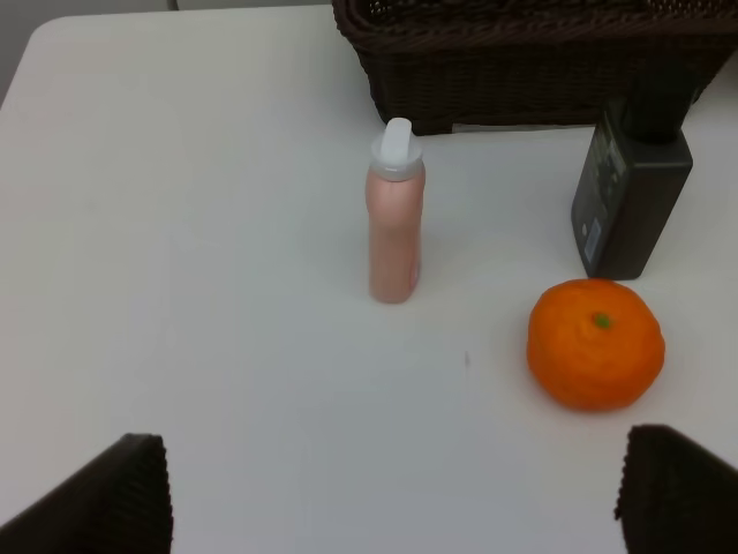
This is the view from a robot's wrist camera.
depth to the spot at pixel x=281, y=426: 38.4 centimeters
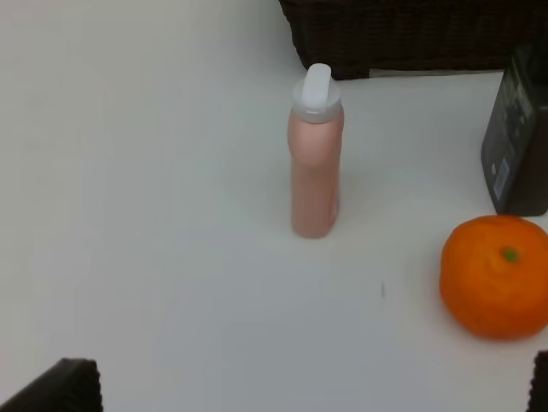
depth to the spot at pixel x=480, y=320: 35.8 centimeters
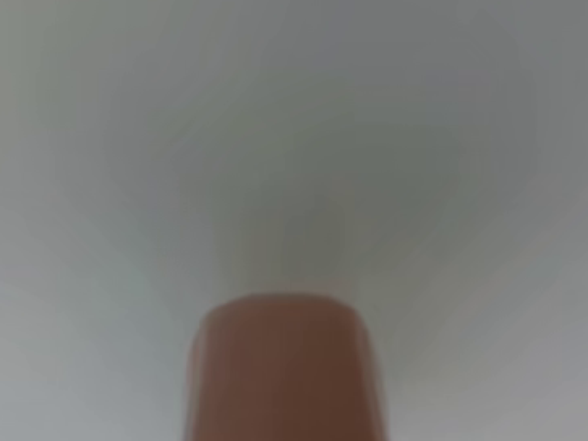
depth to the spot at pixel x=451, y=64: 17.1 centimeters
